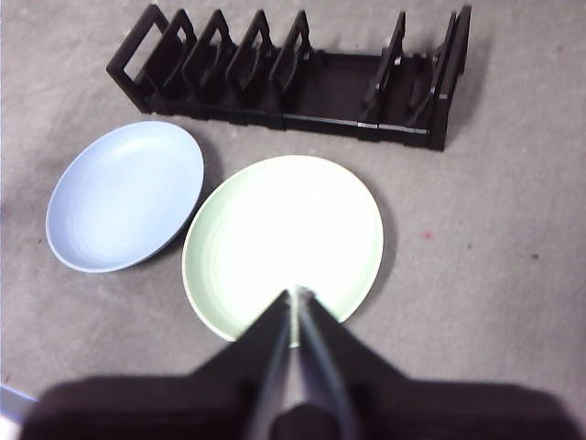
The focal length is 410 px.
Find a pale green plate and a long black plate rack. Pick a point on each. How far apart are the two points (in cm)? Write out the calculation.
Pale green plate: pixel (294, 220), depth ≈ 43.2 cm
Long black plate rack: pixel (394, 95), depth ≈ 46.1 cm
Gap in the image plane ≈ 17.8 cm
Depth gap = 46.1 − 43.2 = 2.9 cm
Straight-line distance = √(gap in the image plane² + depth gap²) = √(17.8² + 2.9²) = 18.0 cm
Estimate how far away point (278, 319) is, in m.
0.105
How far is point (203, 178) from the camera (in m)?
0.458
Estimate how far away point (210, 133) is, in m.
0.521
